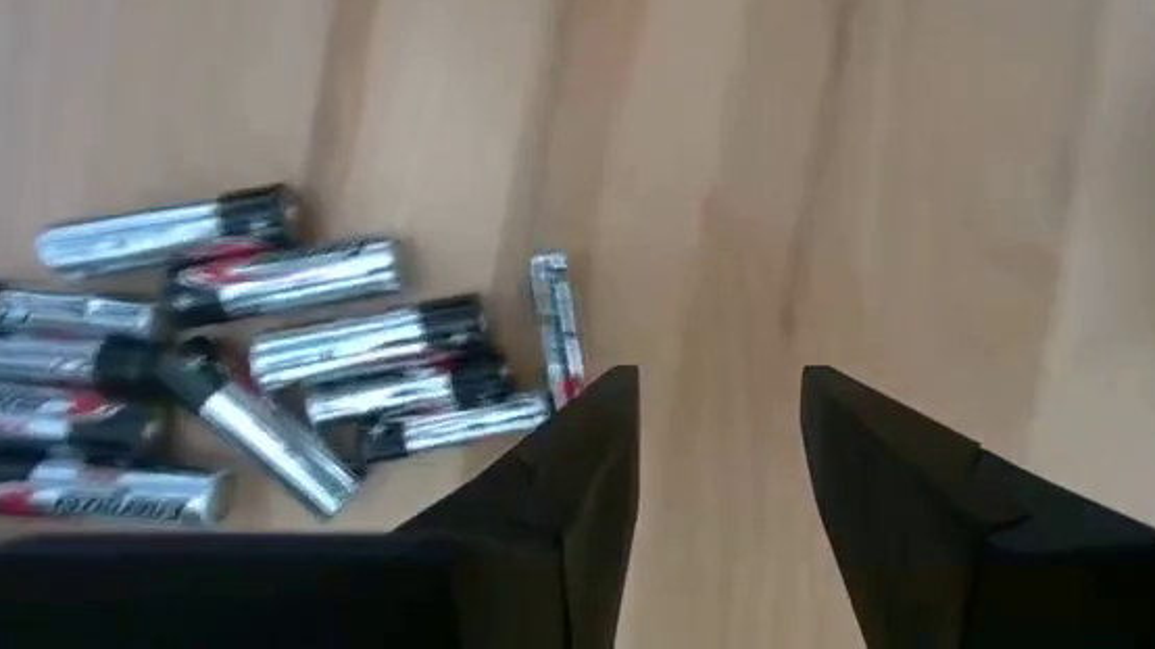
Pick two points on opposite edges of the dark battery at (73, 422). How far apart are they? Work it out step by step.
Physical size ~ 1.3 cm
Opposite edges: (72, 448), (76, 388)
Apparent size = sqrt((76 - 72)**2 + (448 - 388)**2) = 60 px
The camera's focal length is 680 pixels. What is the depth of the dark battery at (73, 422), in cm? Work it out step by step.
Depth = focal length * physical size / apparent size = 680 * 1.3 / 60 = 14.7 cm
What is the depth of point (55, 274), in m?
0.152
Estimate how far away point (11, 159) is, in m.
0.151
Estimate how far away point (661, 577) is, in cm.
16.5
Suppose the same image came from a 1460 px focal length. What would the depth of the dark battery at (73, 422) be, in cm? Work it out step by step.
Depth = focal length * physical size / apparent size = 1460 * 1.3 / 60 = 31.6 cm
